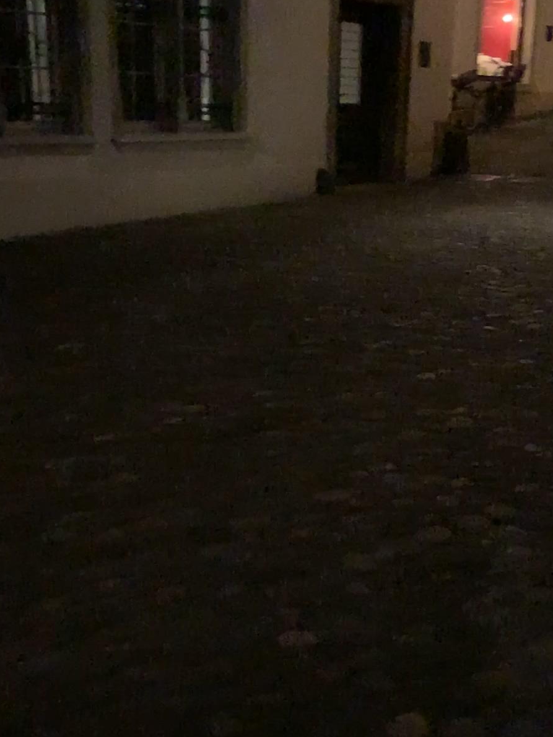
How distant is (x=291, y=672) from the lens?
2.23m

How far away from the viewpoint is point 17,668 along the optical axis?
2.27 meters

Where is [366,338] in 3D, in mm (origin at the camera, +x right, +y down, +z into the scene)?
(446, -147, 4895)

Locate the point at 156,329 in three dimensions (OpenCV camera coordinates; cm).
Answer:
(-60, -19, 502)

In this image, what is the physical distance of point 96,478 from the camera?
3.28 metres

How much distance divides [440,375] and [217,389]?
3.21ft

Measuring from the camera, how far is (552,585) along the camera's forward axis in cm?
257

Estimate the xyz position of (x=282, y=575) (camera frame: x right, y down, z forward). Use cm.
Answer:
(2, 56, 264)

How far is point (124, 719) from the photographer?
208cm

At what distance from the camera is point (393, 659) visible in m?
2.27

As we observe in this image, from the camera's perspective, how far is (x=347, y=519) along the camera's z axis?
9.71ft

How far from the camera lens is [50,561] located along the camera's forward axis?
274 centimetres

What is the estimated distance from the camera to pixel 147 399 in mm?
4021
